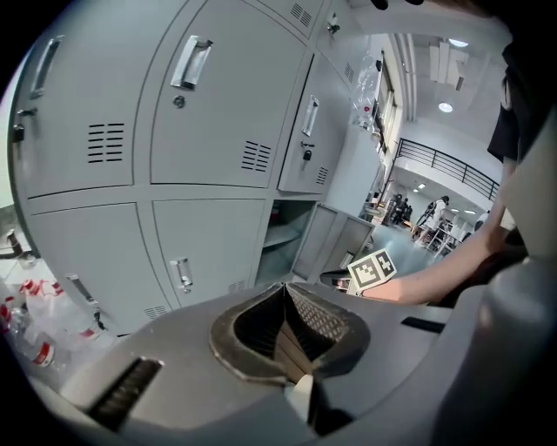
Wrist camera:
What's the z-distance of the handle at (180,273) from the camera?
About 27.8 cm.

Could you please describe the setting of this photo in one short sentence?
It is an indoor room with a large open area and a railed upper level in the background.

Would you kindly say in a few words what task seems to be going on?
Possibly opening or closing a cabinet

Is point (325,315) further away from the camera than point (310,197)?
No.

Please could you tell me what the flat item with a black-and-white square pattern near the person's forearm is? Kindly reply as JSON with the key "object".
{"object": "fiducial marker tag"}

